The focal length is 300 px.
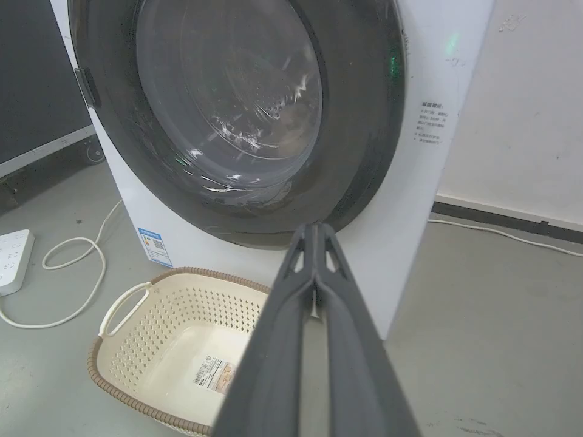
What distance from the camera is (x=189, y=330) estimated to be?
65.1 cm

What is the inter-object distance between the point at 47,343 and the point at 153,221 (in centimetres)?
34.4

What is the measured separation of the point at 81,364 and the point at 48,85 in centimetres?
94.4

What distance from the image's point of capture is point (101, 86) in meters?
0.47

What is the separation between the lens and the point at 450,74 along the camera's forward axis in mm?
293

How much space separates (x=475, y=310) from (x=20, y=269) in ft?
3.82

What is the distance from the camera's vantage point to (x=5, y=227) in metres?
0.97

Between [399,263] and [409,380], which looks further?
[409,380]

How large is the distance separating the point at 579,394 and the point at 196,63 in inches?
35.73

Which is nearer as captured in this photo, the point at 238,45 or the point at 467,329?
the point at 238,45

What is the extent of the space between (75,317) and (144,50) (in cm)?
60.6

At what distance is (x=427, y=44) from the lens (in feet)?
0.94

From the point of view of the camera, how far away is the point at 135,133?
50.3 centimetres

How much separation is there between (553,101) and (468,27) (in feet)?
2.09

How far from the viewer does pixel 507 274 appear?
0.76 meters

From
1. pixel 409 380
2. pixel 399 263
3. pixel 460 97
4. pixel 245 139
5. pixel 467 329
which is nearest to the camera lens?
pixel 460 97

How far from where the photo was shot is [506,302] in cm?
69.0

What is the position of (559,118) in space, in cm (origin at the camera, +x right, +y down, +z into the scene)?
(67.2, -25.3, 68.7)

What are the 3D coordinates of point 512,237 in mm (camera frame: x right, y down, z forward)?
(676, 57, 862)

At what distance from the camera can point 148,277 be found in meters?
0.78

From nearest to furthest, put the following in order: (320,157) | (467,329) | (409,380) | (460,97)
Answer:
(460,97) → (320,157) → (409,380) → (467,329)

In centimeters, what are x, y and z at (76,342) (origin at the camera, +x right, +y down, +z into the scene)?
(-46.1, 26.7, 64.6)

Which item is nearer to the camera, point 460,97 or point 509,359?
point 460,97
